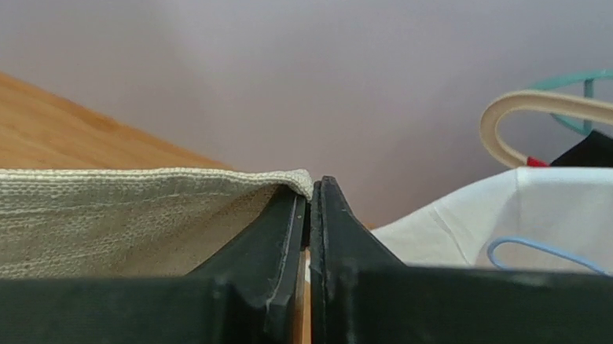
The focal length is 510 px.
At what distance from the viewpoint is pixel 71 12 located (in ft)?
2.370

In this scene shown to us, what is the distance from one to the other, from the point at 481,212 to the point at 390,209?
17.20 inches

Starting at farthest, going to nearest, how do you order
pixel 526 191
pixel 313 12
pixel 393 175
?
pixel 393 175 → pixel 313 12 → pixel 526 191

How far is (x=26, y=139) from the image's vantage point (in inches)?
30.73

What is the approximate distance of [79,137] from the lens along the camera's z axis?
0.804 metres

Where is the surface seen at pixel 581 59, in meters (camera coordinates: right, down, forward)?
(0.299, -0.122, 0.538)

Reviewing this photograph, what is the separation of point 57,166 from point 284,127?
0.346 meters

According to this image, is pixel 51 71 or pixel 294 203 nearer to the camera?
pixel 294 203

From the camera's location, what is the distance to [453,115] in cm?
63.7

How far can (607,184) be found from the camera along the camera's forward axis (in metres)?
0.311

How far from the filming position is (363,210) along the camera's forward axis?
80.8 centimetres

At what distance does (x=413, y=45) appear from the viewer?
589 mm

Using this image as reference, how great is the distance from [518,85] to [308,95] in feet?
0.872

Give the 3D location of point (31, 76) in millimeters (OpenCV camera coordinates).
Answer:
(-470, -163, 848)

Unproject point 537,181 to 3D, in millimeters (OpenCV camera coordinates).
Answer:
(149, 5, 326)

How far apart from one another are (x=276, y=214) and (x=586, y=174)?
0.903 ft

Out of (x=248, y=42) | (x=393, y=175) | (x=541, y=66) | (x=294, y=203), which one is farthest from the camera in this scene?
(x=393, y=175)

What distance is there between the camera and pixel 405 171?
0.726m

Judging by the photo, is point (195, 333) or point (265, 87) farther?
point (265, 87)

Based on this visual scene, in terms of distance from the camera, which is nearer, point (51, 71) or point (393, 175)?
point (393, 175)

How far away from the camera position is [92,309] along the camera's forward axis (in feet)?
0.110

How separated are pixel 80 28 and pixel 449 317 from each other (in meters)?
0.817

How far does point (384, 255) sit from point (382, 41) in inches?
21.43
